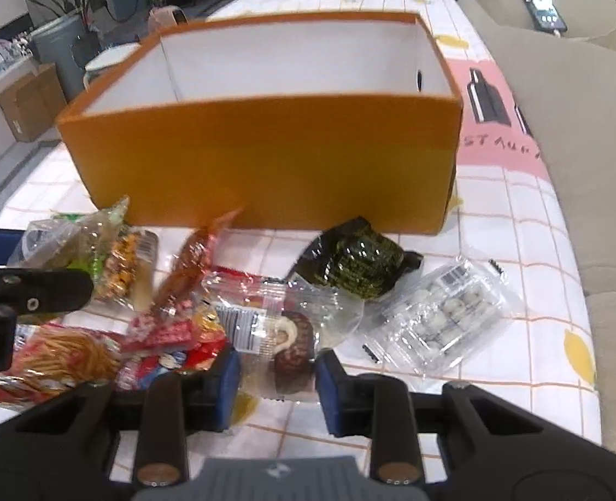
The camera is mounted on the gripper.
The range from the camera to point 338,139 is 0.255 meters.
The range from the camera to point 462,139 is 0.394 meters.
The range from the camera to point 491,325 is 0.249 meters.
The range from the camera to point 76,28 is 1.390 meters.
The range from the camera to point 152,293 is 0.283 meters.
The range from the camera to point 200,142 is 0.267 meters.
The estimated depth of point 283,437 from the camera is 0.212 meters.
